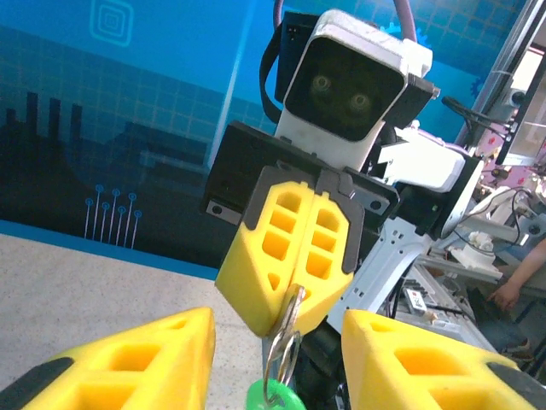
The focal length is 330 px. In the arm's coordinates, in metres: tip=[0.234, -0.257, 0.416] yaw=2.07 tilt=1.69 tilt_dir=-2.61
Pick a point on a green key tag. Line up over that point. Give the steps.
Green key tag: at (275, 388)
Spot straight below the gripper: (268, 350)
Gap right in the picture ≈ 0.005 m
Gap up in the picture ≈ -0.003 m
Picture right, in the arm's axes = (cos(yaw), sin(yaw)) = (cos(2.07), sin(2.07)) = (-0.479, 0.878)
Picture up, in the arm's axes = (-sin(yaw), cos(yaw)) = (-0.878, -0.479)
Move = gap right × picture right + gap up × picture up = 0.005 × (-0.479, 0.878) + (-0.003) × (-0.878, -0.479) = (0.000, 0.006) m
New position = tip + move = (0.234, -0.257) + (0.000, 0.006) = (0.234, -0.251) m
Length of the move = √(0.000² + 0.006²) = 0.006 m
Lined up to begin with (within 0.02 m)? 0.006 < 0.02, so yes
